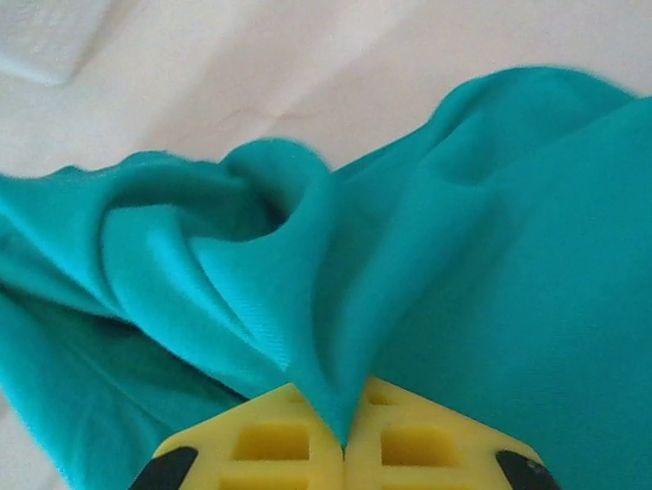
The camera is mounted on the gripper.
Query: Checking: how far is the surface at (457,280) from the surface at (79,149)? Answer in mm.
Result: 410
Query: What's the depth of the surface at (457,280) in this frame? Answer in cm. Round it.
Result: 22
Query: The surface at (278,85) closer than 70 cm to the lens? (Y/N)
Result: Y
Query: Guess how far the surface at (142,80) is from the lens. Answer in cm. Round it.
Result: 46
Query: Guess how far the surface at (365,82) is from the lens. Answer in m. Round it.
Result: 0.35
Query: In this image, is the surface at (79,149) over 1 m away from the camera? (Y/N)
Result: N
